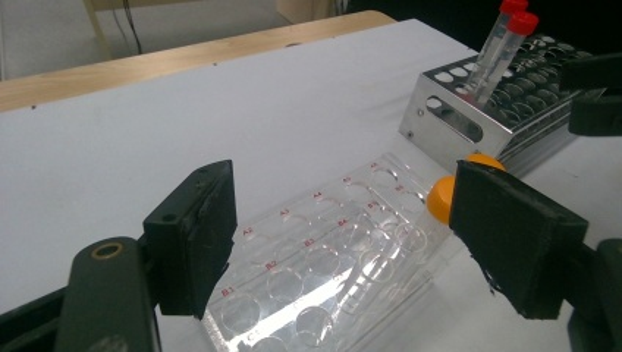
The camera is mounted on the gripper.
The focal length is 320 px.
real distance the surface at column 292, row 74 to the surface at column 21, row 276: 13 inches
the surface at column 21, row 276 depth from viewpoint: 8 inches
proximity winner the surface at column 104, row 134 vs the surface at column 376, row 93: the surface at column 104, row 134
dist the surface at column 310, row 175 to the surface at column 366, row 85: 7 inches
